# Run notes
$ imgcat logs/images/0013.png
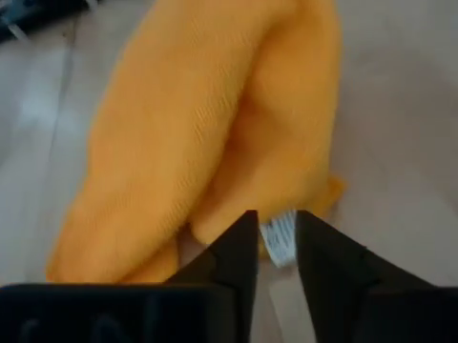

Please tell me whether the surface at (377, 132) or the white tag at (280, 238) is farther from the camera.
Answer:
the surface at (377, 132)
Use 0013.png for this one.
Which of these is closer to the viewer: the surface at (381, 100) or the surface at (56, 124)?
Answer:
the surface at (381, 100)
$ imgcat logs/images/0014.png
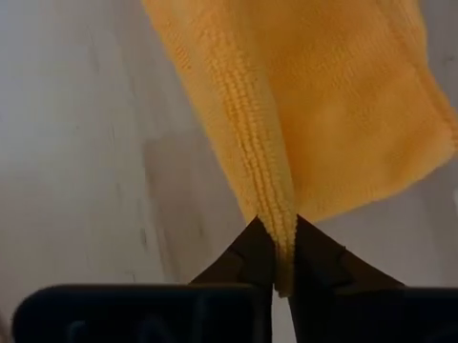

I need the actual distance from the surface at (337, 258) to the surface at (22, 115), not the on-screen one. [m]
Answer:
approx. 0.15 m
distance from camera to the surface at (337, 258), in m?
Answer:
approx. 0.07 m
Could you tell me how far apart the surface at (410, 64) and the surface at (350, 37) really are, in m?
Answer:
approx. 0.03 m
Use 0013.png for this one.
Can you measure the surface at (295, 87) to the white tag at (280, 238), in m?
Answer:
approx. 0.07 m
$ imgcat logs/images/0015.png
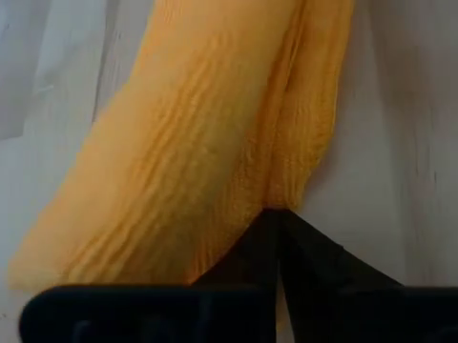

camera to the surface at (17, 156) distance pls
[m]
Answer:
approx. 0.14 m
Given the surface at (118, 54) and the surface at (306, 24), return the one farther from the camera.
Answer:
the surface at (118, 54)
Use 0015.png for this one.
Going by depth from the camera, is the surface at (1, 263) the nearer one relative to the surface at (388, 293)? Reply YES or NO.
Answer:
NO
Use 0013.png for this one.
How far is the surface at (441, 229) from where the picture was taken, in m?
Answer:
approx. 0.13 m
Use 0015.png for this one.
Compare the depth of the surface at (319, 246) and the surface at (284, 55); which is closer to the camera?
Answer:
the surface at (319, 246)
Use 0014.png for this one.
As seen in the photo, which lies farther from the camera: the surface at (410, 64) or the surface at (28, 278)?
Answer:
the surface at (28, 278)
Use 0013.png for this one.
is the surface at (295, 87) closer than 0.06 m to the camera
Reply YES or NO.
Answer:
NO
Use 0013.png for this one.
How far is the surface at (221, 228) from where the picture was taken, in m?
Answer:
approx. 0.14 m
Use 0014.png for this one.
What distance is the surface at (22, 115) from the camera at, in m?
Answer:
approx. 0.15 m
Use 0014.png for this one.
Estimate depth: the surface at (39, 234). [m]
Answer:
approx. 0.15 m
